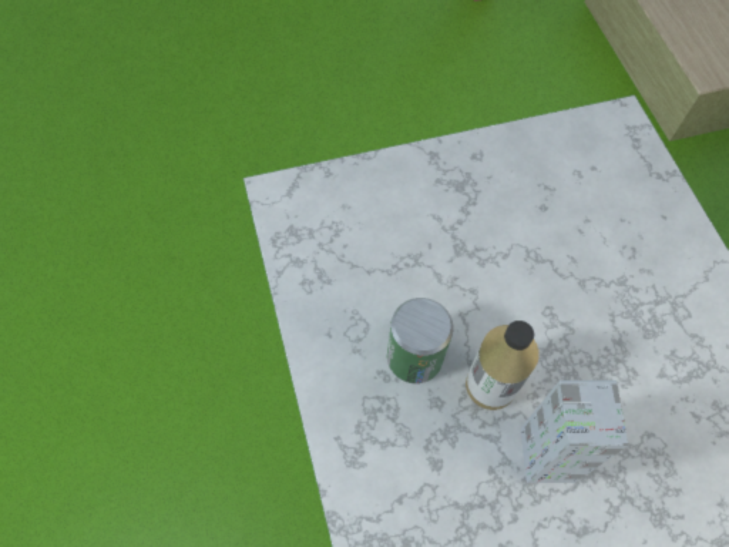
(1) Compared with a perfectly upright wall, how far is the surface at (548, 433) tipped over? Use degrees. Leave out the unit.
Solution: 0
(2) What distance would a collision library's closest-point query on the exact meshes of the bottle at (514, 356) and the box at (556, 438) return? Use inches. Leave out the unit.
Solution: 1.3
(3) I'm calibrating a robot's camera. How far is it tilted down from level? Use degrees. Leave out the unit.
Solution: 62
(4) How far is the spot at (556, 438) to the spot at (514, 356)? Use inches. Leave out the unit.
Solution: 3.7
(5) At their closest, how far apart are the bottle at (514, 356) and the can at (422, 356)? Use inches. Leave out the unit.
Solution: 1.4
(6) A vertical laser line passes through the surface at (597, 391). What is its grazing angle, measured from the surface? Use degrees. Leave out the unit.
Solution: 90
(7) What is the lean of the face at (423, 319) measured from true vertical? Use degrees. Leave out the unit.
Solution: 90
